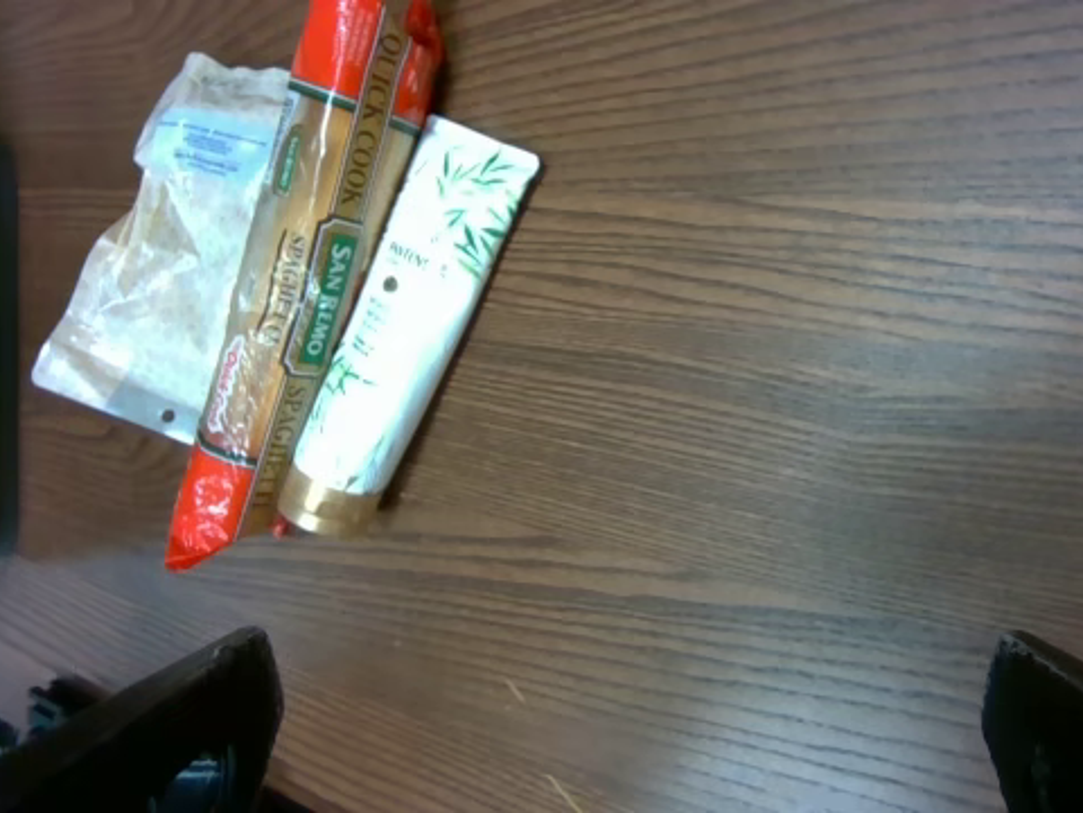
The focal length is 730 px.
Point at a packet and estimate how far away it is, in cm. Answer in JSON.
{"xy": [371, 46], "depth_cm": 32.4}
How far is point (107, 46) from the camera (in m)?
0.49
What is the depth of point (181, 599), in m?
0.49
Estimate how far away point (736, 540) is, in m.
0.32
